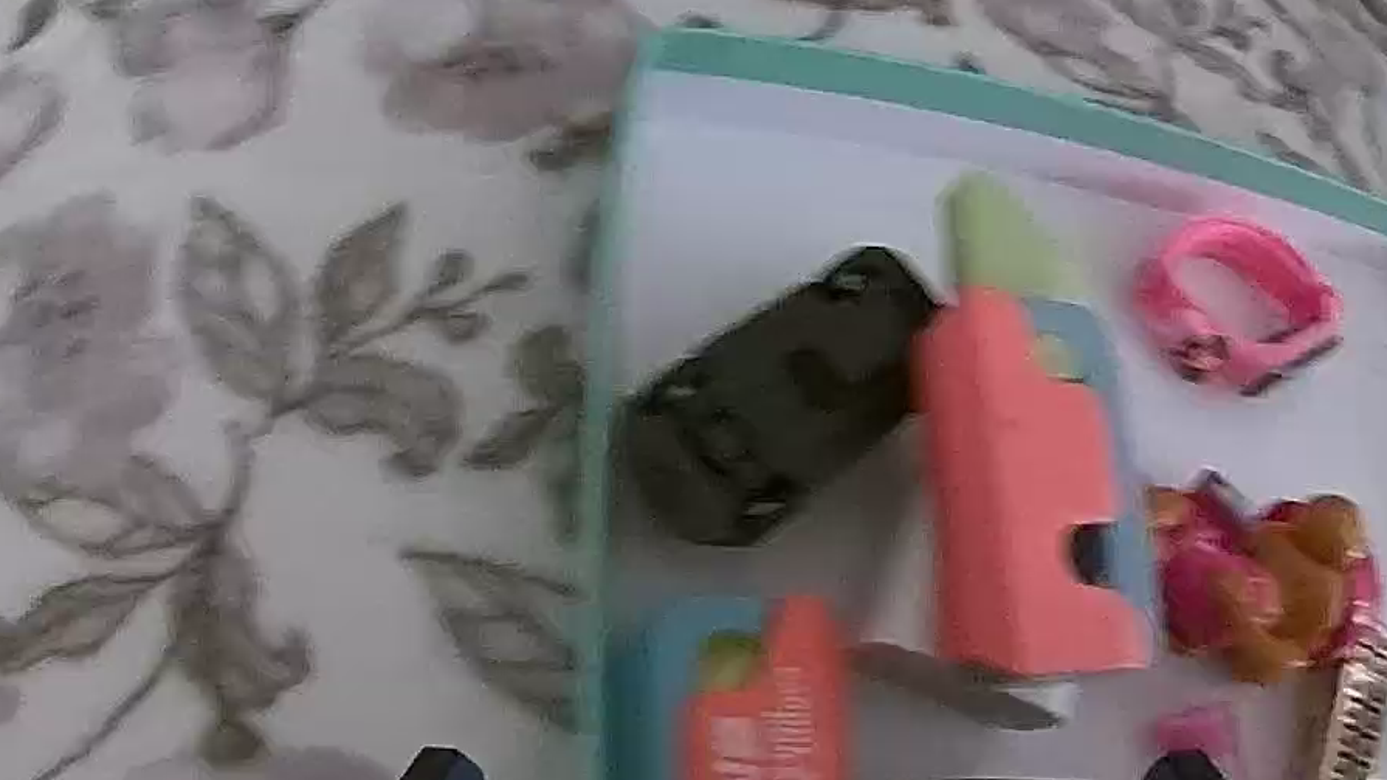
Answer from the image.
Which direction, right or left, is a sideways-moving arm going if it passes over the black car before the pink-and-blue block at (1029, 498)?
Answer: right
Approaching the pink-and-blue block at (1029, 498) to sweep it over to the black car: come at it from the right or left, in camera terms?
Answer: right
